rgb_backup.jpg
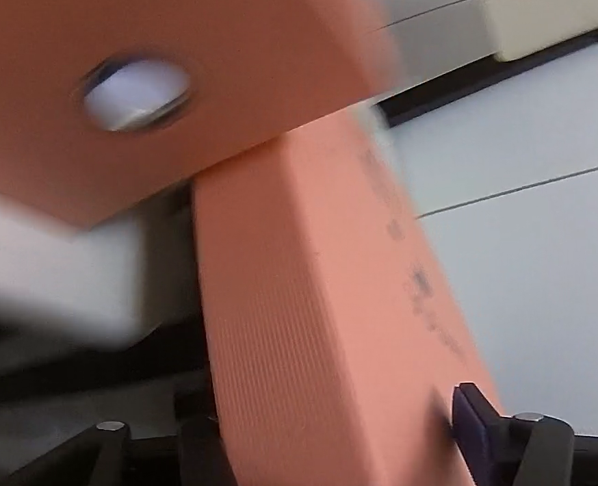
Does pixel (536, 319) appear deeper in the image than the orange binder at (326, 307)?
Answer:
Yes
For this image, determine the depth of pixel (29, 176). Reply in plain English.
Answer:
The camera sees pixel (29, 176) at a depth of 11.6 cm.
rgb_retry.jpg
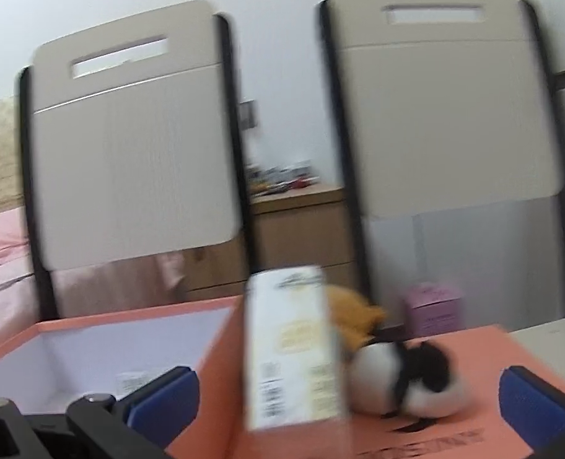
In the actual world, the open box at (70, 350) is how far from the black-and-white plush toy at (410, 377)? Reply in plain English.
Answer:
The Euclidean distance from the open box at (70, 350) to the black-and-white plush toy at (410, 377) measures 45.2 cm.
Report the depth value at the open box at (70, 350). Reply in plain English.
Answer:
Along the camera's viewing axis, the open box at (70, 350) is 56.6 cm out.
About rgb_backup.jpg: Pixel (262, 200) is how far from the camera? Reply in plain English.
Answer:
Along the camera's viewing axis, pixel (262, 200) is 12.8 cm out.
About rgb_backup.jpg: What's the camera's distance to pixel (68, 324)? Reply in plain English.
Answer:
Measured from the camera, pixel (68, 324) is 14.9 cm away.
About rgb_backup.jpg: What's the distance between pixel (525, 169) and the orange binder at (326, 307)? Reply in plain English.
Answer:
Measured in 3D, the distance from pixel (525, 169) to the orange binder at (326, 307) is 56.9 cm.
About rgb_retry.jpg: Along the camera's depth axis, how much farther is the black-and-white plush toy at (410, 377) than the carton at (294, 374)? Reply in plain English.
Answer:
Subtracting the depth of the carton at (294, 374) from that of the black-and-white plush toy at (410, 377) gives 6.9 cm.
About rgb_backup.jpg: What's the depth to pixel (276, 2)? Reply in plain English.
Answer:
Along the camera's viewing axis, pixel (276, 2) is 8.4 cm out.
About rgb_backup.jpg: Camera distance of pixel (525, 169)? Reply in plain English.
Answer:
Along the camera's viewing axis, pixel (525, 169) is 59.3 cm out.
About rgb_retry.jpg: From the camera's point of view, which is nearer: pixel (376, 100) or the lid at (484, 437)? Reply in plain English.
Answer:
Weighing pixel (376, 100) against the lid at (484, 437) for camera distance, the nearer is the lid at (484, 437).
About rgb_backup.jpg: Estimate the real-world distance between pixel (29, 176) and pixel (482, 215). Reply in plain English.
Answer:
Going straight from pixel (29, 176) to pixel (482, 215) covers 57.1 cm.
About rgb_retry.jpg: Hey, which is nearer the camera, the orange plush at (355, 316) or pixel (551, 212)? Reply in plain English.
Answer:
In the depth comparison of the orange plush at (355, 316) and pixel (551, 212), the closer one is the orange plush at (355, 316).
